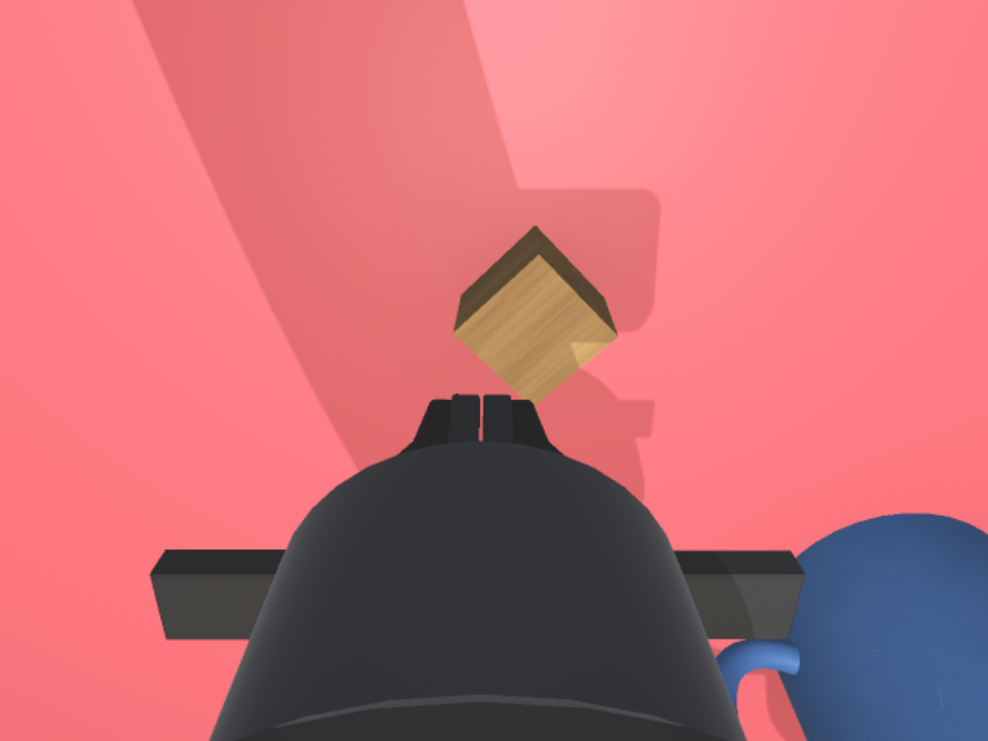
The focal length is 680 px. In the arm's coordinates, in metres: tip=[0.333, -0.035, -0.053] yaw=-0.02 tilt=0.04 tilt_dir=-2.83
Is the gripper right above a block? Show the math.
Block: at (534, 318)
Spot straight below the gripper: (488, 341)
Error right in the picture: about 0.012 m
Error up in the picture: about 0.007 m
Picture right, in the arm's axes = (cos(yaw), sin(yaw)) = (cos(-0.02), sin(-0.02)) = (1.000, -0.020)
Picture up, in the arm's axes = (-sin(yaw), cos(yaw)) = (0.020, 1.000)
Move = error right * picture right + error up * picture up = 0.012 * (1.000, -0.020) + 0.007 * (0.020, 1.000) = (0.012, 0.007) m
Target = tip + move = (0.333, -0.035) + (0.012, 0.007) = (0.345, -0.028) m
Length of the move = sqrt(0.012^2 + 0.007^2) = 0.014 m
Lined up (within 0.02 m)? 0.014 < 0.02, so yes
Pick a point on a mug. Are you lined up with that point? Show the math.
Mug: at (885, 633)
Spot straight below the gripper: (488, 341)
Error right in the picture: about 0.121 m
Error up in the picture: about -0.086 m
Picture right, in the arm's axes = (cos(yaw), sin(yaw)) = (cos(-0.02), sin(-0.02)) = (1.000, -0.020)
Picture up, in the arm's axes = (-sin(yaw), cos(yaw)) = (0.020, 1.000)
Move = error right * picture right + error up * picture up = 0.121 * (1.000, -0.020) + (-0.086) * (0.020, 1.000) = (0.119, -0.088) m
Target = tip + move = (0.333, -0.035) + (0.119, -0.088) = (0.452, -0.123) m
Length of the move = sqrt(0.119^2 + (-0.088)^2) = 0.148 m
Lined up (within 0.02 m)? 0.148 >= 0.02, so no
